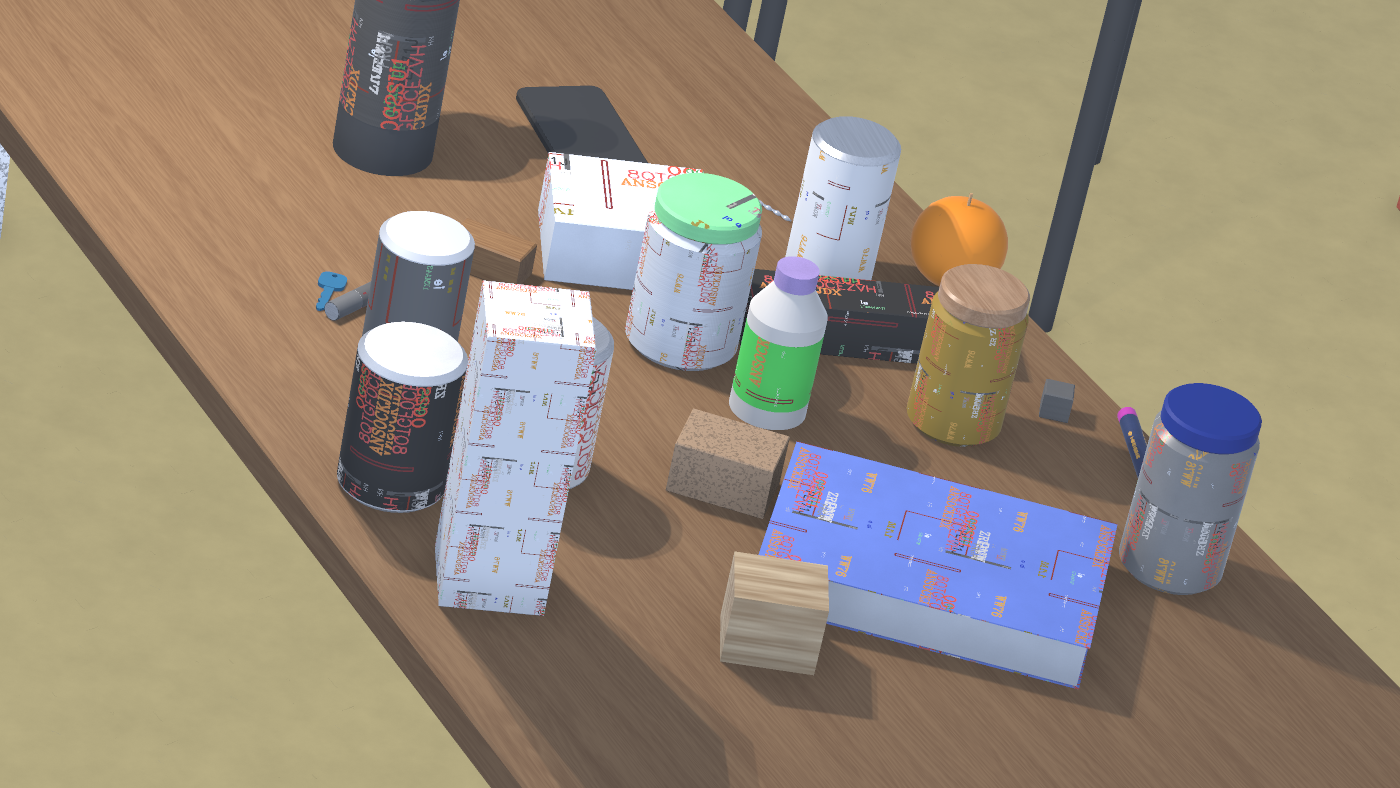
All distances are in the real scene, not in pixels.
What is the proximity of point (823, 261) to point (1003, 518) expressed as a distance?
1.080 ft

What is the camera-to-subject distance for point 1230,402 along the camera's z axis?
329.1cm

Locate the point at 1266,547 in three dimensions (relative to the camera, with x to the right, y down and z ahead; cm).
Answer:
(56.1, 15.2, 479.3)

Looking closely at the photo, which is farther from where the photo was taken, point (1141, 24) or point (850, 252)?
point (1141, 24)

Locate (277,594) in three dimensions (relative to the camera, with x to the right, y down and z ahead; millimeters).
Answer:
(-387, 184, 4433)

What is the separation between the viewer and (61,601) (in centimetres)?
436.6

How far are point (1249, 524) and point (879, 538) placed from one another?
162.4cm

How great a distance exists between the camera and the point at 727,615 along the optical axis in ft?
10.38

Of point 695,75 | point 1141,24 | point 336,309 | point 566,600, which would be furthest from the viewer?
point 1141,24

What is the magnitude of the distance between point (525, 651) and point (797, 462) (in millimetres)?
281

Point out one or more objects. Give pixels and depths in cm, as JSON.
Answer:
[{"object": "jar", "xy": [695, 272], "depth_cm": 340.2}]

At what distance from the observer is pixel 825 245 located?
354.4 centimetres

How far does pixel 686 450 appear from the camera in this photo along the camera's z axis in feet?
10.82

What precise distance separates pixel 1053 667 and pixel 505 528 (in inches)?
14.97

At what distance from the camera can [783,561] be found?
3181 millimetres

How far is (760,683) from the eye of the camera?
3153mm

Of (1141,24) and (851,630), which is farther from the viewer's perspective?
(1141,24)

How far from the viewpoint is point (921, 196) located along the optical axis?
5254mm
